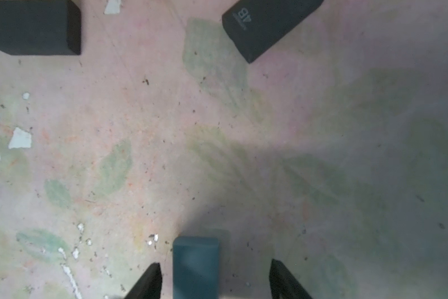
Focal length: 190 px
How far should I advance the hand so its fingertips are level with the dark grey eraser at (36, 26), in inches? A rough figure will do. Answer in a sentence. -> Counting only the direction the gripper points, the dark grey eraser at (36, 26) is ahead of the jaw tips by 2in.
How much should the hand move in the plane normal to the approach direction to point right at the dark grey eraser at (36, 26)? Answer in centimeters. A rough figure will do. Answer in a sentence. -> The sideways and vertical offset from the gripper's axis to the dark grey eraser at (36, 26) is 10cm to the left and 10cm up.
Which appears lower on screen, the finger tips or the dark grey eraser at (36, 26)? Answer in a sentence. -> The finger tips are lower in the photo.
